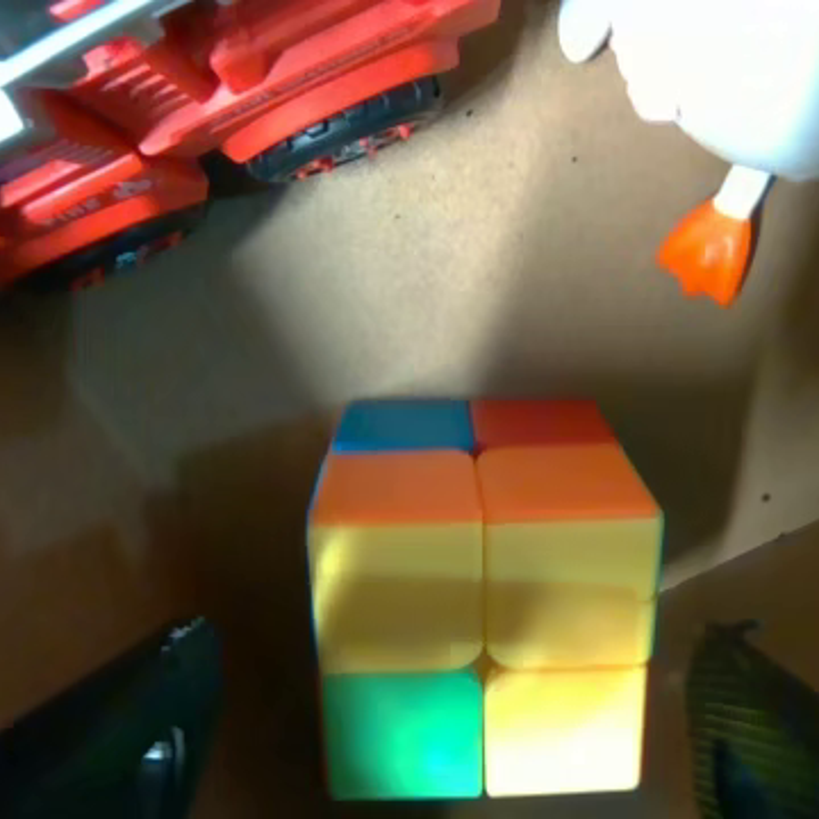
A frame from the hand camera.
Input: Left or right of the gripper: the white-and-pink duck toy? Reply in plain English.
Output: Should be right.
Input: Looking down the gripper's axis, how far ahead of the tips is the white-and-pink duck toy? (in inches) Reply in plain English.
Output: About 1.0 inches along the axis.
